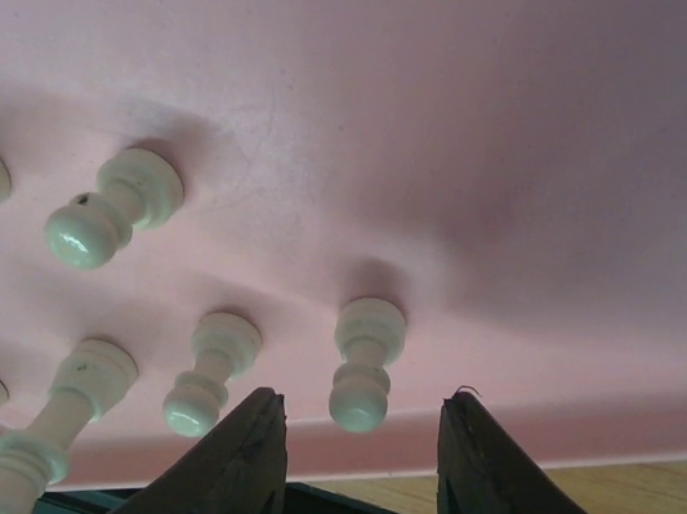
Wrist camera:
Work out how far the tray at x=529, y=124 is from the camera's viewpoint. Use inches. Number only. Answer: 3.4
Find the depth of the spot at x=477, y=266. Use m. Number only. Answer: 0.104
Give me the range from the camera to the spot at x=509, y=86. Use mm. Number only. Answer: 84
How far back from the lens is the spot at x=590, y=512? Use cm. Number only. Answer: 14.7
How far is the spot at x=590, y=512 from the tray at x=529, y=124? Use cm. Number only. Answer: 12.2
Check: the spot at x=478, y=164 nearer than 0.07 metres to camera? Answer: no
